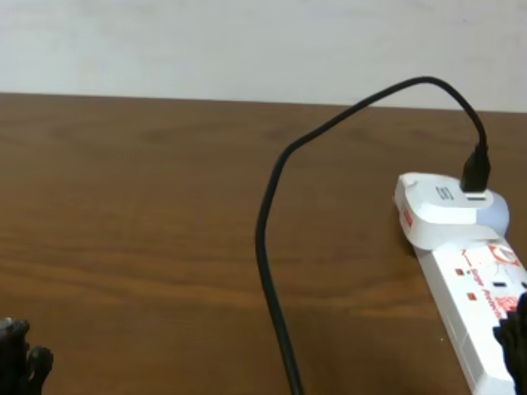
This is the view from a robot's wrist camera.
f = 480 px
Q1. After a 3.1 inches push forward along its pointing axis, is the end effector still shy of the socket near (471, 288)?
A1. Yes

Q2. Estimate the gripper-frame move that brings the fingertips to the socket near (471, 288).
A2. Move the gripper 139 millimeters right, 121 millimeters down and 177 millimeters forward.

